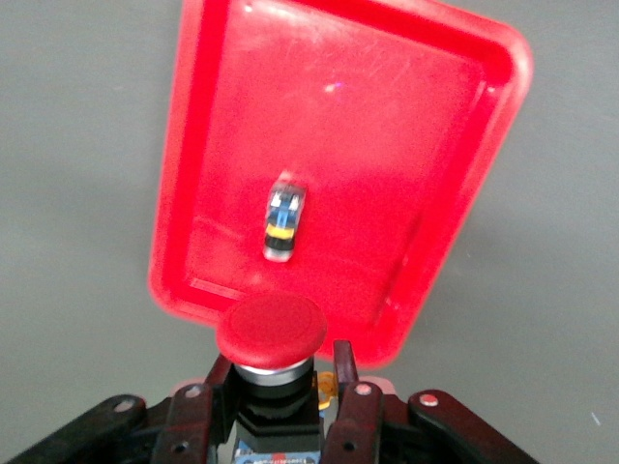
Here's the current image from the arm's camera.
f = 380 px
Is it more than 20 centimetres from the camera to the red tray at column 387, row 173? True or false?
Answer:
True.
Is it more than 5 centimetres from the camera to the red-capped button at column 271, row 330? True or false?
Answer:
True.
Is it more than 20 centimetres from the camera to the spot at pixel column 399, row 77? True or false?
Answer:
True.
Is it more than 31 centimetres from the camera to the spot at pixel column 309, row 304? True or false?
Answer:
False.
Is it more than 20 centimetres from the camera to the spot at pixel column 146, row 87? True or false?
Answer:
True.
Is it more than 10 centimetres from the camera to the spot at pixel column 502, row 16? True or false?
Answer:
True.
